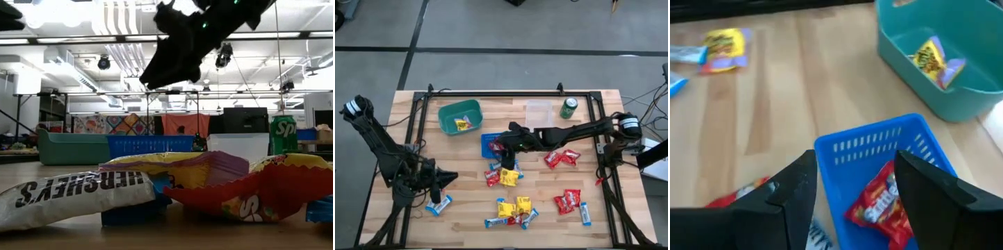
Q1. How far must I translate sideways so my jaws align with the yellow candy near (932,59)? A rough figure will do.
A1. Right by 119 millimetres

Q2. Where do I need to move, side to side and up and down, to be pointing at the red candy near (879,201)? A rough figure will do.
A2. Right by 29 millimetres, then down by 97 millimetres

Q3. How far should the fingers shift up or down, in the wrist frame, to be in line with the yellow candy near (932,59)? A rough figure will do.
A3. Up by 28 millimetres

